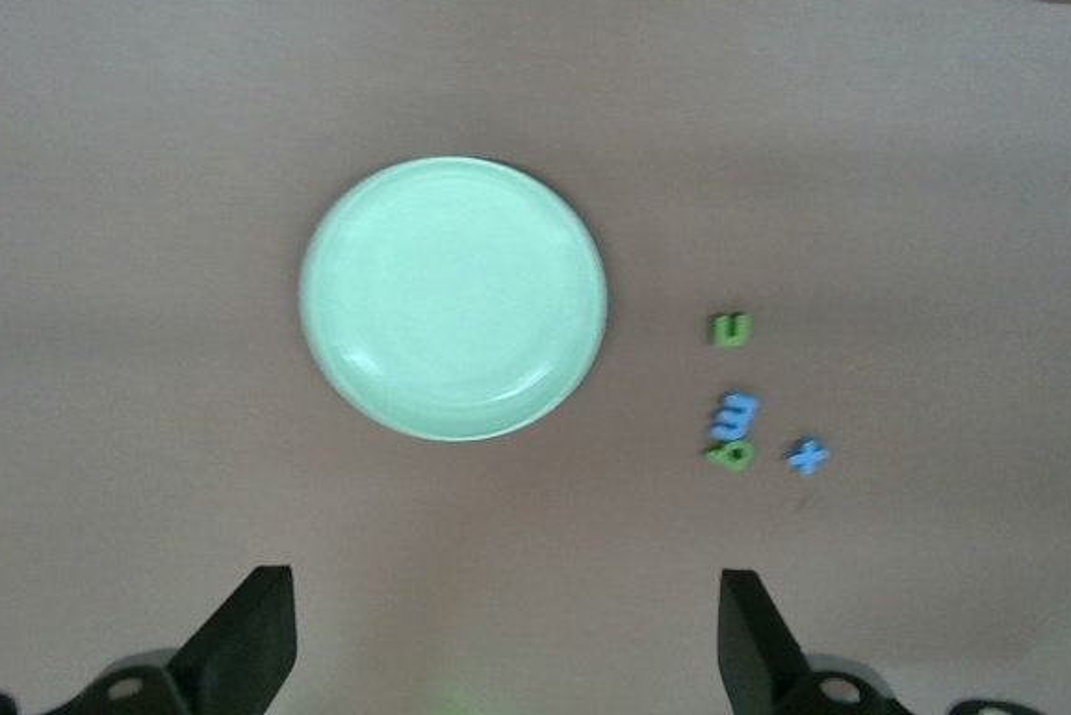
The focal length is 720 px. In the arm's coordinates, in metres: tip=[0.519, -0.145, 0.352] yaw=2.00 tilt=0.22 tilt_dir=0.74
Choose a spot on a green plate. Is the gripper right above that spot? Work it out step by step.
Green plate: at (453, 299)
Spot straight below the gripper: (500, 275)
Error right in the picture ≈ -0.034 m
Error up in the picture ≈ -0.016 m
Picture right, in the arm's axes = (cos(yaw), sin(yaw)) = (cos(2.00), sin(2.00)) = (-0.416, 0.909)
Picture up, in the arm's axes = (-sin(yaw), cos(yaw)) = (-0.909, -0.416)
Move = error right × picture right + error up × picture up = -0.034 × (-0.416, 0.909) + (-0.016) × (-0.909, -0.416) = (0.029, -0.024) m
Goal = tip + move = (0.519, -0.145) + (0.029, -0.024) = (0.548, -0.169) m
Distance to move = √(0.029² + (-0.024)²) = 0.038 m
Lined up (within 0.02 m)? 0.038 ≥ 0.02, so no
